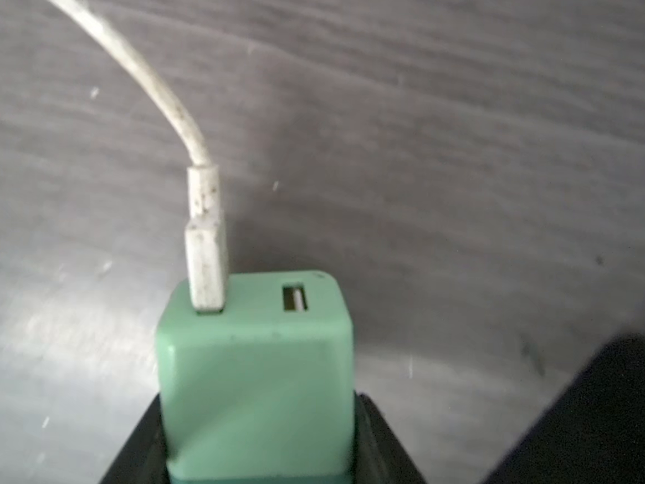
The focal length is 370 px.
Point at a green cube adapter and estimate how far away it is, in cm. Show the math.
Pixel: (257, 385)
Endpoints: (160, 399), (354, 391)
Size in the image = sqrt((354 - 160)^2 + (399 - 391)^2) = 194 px
Physical size: about 3.9 cm
Distance from the camera = focal length * physical size / size in the image = 370 * 3.9 / 194 = 7.4 cm
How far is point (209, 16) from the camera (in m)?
0.094
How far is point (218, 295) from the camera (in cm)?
7.6
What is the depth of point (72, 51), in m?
0.098
